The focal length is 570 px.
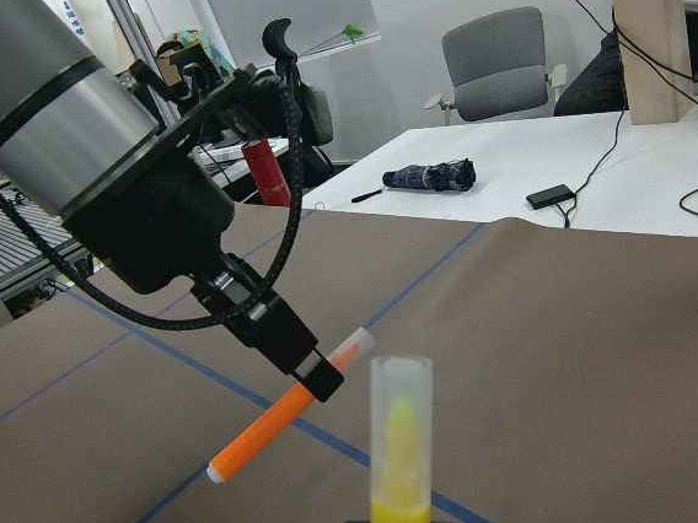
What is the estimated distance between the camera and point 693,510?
1.176ft

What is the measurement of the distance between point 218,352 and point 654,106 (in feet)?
3.253

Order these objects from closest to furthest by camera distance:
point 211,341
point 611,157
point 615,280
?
point 615,280 < point 211,341 < point 611,157

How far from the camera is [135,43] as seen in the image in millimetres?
1205

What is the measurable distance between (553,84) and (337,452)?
219.8 cm

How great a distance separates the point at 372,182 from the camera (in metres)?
1.445

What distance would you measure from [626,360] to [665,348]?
34 millimetres

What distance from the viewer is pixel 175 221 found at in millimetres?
299

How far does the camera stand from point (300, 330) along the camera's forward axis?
31.9 cm

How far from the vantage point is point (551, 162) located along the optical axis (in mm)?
1172

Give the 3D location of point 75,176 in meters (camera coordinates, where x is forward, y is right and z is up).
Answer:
(0.281, -0.136, 0.042)

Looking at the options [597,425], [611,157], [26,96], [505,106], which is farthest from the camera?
[505,106]

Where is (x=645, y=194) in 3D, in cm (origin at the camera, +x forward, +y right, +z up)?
(93.2, 49.1, 11.1)

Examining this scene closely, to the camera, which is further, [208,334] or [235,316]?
[208,334]

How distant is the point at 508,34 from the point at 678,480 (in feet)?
7.780

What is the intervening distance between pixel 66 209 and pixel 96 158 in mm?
32

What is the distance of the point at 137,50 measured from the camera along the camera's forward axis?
1.210 m

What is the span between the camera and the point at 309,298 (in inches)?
31.23

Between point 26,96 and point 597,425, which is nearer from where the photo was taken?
point 26,96

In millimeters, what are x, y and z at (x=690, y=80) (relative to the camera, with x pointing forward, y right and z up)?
(1125, 685, 365)

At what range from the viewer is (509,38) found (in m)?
2.418

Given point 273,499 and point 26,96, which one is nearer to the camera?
point 26,96

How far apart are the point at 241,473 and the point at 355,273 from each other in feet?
1.145
